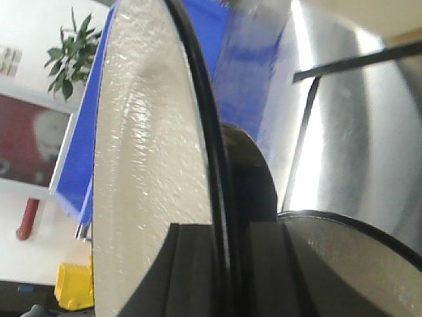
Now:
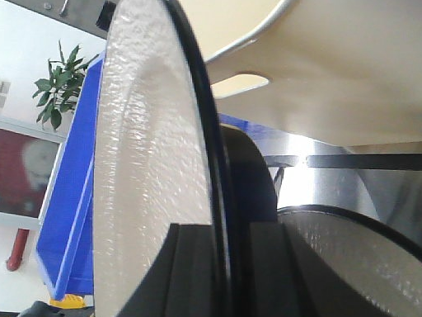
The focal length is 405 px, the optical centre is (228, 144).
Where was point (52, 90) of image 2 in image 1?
[63, 60]
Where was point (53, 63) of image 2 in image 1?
[65, 32]
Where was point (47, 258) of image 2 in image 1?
[69, 197]
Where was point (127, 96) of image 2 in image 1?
moved
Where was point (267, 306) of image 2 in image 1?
on the gripper
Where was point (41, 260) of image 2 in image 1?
[64, 198]
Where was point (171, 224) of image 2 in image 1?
on the gripper
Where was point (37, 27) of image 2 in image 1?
out of view
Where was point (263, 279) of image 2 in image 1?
on the gripper
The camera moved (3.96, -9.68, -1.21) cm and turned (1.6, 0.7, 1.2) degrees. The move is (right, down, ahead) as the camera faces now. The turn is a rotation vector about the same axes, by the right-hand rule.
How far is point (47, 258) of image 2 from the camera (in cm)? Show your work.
In image 1: (69, 197)
Lens distortion: small
Corrected for the turn = (69, 197) rotated by (-1.6, -0.7, -1.2) degrees = (64, 212)
Parallax in y = 212 − 258 = -46 px
Pixels from centre = 212 − 144 = 68 px
Depth = (focal length × move down − pixels from centre × move ahead) ÷ parallax = (405 × (-9.68) − 68 × (-1.21)) ÷ (-46) = (-3920.4 − (-82.28)) ÷ (-46) = -3838.12 ÷ (-46) = 83.4 cm
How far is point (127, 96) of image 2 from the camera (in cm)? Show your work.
In image 1: it moved, so can't triangulate
Depth ≈ 23.0 cm
